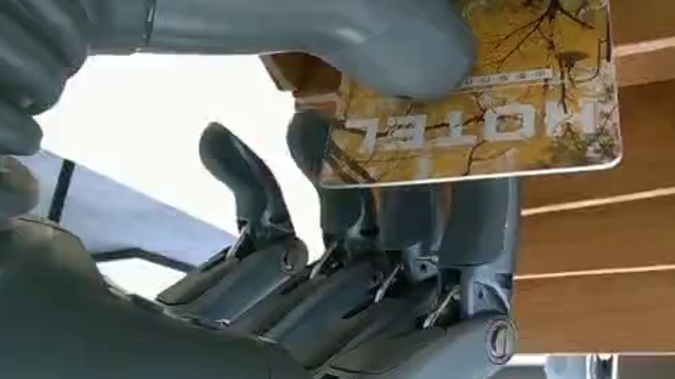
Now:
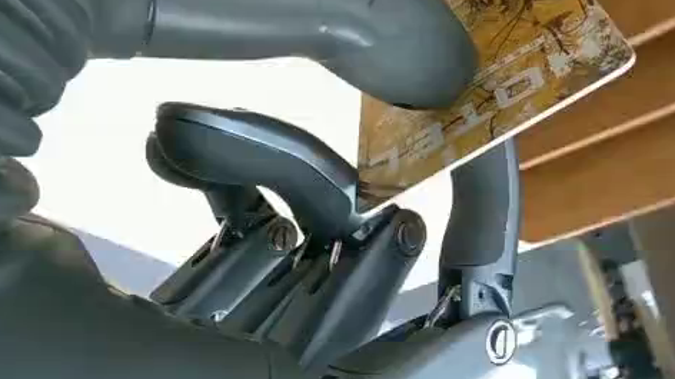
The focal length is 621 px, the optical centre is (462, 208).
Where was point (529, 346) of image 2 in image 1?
hidden
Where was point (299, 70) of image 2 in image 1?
hidden
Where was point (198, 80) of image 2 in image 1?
[206, 66]
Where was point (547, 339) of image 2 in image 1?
hidden
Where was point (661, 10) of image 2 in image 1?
[660, 173]
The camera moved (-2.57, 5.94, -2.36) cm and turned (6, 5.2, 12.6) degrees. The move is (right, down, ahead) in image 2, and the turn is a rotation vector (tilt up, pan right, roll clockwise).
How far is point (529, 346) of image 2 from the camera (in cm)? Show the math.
In image 1: hidden, so can't triangulate
Estimated depth ≈ 364.4 cm
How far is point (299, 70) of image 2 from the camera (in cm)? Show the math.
In image 1: hidden, so can't triangulate
Estimated depth ≈ 33.4 cm
